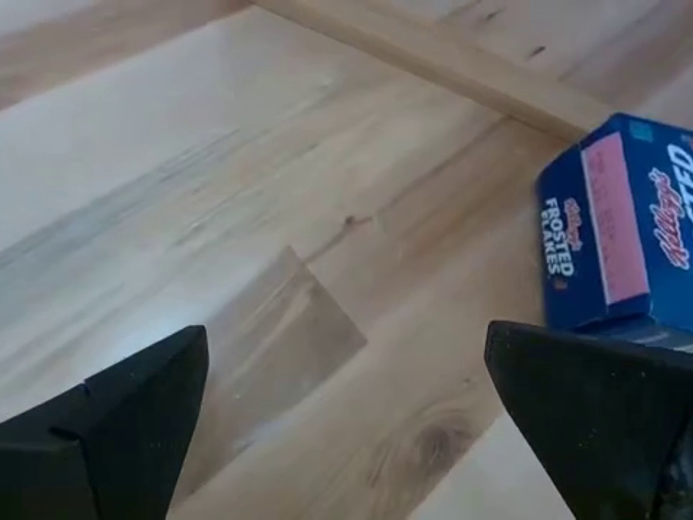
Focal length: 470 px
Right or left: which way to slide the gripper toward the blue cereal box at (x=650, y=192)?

right

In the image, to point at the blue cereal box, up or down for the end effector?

up

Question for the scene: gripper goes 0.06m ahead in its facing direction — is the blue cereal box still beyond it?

nope

